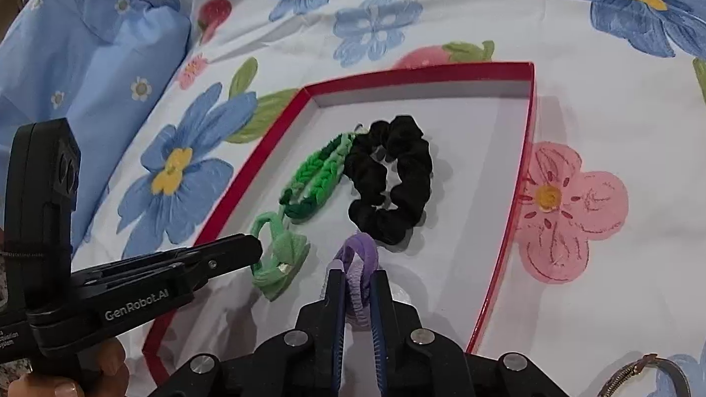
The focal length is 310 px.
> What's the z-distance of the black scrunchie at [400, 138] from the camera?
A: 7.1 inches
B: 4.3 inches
A
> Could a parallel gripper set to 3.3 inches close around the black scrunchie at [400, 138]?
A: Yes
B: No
A
